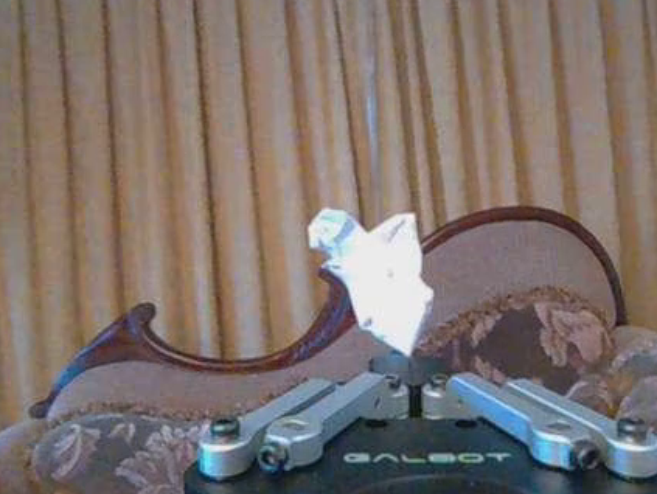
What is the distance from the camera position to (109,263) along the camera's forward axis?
7.722 ft

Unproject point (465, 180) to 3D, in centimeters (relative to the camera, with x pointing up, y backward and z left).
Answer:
(24.7, -222.1, -51.1)

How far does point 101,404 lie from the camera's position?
5.278 feet

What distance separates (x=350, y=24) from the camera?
87.43 inches

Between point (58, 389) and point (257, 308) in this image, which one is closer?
point (58, 389)

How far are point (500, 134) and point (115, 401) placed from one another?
155.0cm

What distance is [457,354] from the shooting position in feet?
4.658

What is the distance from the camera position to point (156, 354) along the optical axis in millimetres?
1785

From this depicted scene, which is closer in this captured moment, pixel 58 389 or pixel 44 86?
pixel 58 389

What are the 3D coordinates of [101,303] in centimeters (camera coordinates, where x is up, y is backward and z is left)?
(-21.1, -236.4, 84.8)

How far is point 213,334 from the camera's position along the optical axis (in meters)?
2.298

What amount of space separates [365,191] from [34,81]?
1.327 meters

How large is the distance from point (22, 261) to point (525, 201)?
191.3cm

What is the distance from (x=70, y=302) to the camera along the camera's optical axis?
2.381m

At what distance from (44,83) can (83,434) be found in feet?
4.742

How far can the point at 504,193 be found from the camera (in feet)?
7.225

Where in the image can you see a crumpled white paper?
(371, 274)

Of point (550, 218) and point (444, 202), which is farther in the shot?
point (444, 202)
